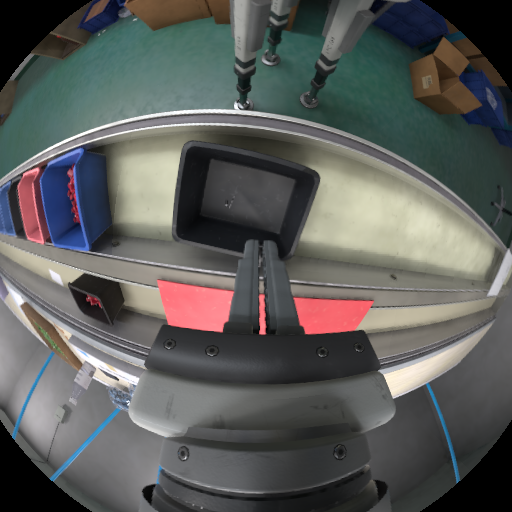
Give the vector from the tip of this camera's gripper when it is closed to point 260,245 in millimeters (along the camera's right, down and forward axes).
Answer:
(0, -3, -4)

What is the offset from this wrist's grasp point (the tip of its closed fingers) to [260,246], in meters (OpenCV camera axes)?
(0.000, -0.002, -0.004)

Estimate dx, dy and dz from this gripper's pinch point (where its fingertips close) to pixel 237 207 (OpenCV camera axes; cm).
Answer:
(-3.1, -6.2, 8.6)

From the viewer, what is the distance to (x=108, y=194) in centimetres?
23.6

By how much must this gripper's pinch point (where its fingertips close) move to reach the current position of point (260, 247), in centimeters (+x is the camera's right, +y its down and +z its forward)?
(0.0, -0.1, -0.4)

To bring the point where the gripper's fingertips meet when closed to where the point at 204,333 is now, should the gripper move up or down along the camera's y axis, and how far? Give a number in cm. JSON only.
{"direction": "down", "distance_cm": 3.4}

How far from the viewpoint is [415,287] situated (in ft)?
0.82

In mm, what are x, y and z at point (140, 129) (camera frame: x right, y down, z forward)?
(-132, -144, 144)

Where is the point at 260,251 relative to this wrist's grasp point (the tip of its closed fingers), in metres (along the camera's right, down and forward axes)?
(0.000, 0.003, -0.003)

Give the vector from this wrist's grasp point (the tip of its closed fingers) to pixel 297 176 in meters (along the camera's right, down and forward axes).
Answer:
(0.049, -0.096, 0.049)

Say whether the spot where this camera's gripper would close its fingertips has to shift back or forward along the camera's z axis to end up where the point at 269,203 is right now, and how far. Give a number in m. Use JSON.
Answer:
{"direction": "forward", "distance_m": 0.083}

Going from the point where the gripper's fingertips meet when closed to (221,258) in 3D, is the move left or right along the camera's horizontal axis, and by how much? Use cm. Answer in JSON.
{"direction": "left", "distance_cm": 5.3}

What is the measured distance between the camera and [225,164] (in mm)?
224

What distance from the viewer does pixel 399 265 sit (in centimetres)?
30.4

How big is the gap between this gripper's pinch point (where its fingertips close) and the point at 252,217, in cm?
10.6

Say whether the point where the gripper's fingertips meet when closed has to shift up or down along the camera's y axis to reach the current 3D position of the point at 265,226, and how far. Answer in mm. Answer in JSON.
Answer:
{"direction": "up", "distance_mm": 37}

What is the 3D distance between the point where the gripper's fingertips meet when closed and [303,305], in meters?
0.12
